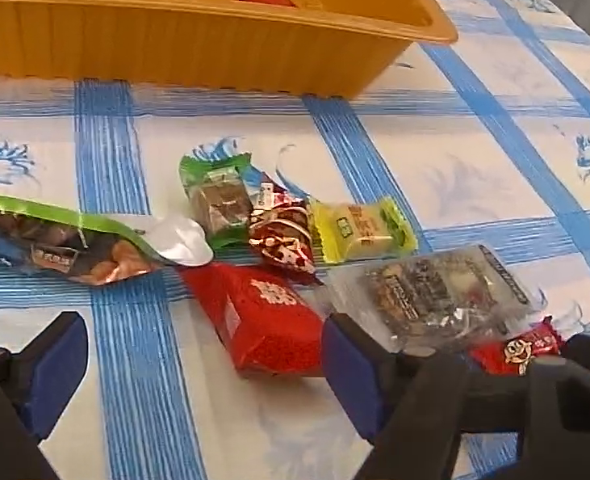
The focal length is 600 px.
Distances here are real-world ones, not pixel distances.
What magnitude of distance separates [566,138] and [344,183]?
182 millimetres

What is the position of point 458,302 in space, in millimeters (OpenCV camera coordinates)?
(61, 24, 218)

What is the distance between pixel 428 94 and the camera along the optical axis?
1.180ft

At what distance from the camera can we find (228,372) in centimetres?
20.0

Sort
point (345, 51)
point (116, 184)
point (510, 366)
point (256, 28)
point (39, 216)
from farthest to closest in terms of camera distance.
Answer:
1. point (345, 51)
2. point (256, 28)
3. point (116, 184)
4. point (510, 366)
5. point (39, 216)

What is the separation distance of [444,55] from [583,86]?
130mm

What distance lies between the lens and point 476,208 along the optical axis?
29.4 cm

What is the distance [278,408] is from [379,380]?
99 mm

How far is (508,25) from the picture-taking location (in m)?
0.471

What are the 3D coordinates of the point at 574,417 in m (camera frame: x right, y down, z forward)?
(0.045, 0.029, 0.086)

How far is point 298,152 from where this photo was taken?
29.0 cm

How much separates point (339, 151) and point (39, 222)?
15.9 centimetres

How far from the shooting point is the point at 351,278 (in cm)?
21.8

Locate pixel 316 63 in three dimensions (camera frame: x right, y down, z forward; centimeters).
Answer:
(1.2, -8.9, 29.8)

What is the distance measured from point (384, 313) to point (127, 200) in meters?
0.114

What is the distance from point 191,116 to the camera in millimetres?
288

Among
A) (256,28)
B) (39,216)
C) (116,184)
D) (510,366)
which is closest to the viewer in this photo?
(39,216)

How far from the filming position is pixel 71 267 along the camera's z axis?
0.195 metres

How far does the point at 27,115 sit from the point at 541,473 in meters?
0.263

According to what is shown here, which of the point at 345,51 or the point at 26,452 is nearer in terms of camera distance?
the point at 26,452

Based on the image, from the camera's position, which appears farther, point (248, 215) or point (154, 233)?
point (248, 215)

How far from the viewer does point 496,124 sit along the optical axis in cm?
35.5

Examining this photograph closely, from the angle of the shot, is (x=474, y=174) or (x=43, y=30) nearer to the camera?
(x=43, y=30)
